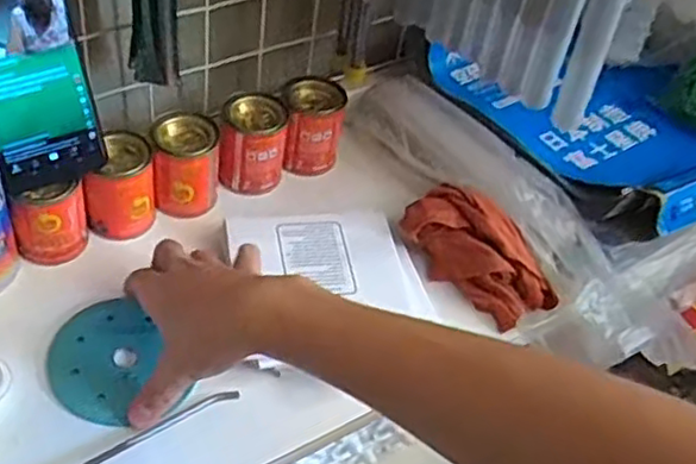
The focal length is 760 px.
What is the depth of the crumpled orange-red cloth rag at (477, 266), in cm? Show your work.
Opposite edges: (427, 191), (514, 327)
Real size ≈ 12.3 cm
Size in the image = √((514 - 427)² + (327 - 191)²) = 161 px
Depth = focal length × real size / size in the image = 760 × 12.3 / 161 = 58.1 cm
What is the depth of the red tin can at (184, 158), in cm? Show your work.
Opposite edges: (184, 112), (183, 218)
Real size ≈ 8.5 cm
Size in the image = √((184 - 183)² + (218 - 112)²) = 106 px
Depth = focal length × real size / size in the image = 760 × 8.5 / 106 = 60.9 cm
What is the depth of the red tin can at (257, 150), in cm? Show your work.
Opposite edges: (254, 92), (252, 195)
Real size ≈ 8.6 cm
Size in the image = √((254 - 252)² + (195 - 92)²) = 103 px
Depth = focal length × real size / size in the image = 760 × 8.6 / 103 = 63.5 cm
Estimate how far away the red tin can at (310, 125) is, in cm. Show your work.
Opposite edges: (310, 75), (315, 176)
Real size ≈ 8.8 cm
Size in the image = √((315 - 310)² + (176 - 75)²) = 101 px
Depth = focal length × real size / size in the image = 760 × 8.8 / 101 = 66.2 cm
